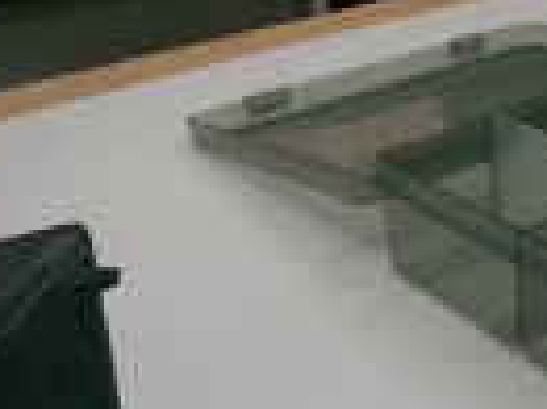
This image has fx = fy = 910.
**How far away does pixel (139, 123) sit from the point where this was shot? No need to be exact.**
About 45 centimetres from the camera.

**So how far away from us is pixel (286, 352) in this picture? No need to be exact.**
27 centimetres or so.

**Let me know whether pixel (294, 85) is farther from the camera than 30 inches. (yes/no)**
no

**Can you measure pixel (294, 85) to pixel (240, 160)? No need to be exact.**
About 8 centimetres apart.

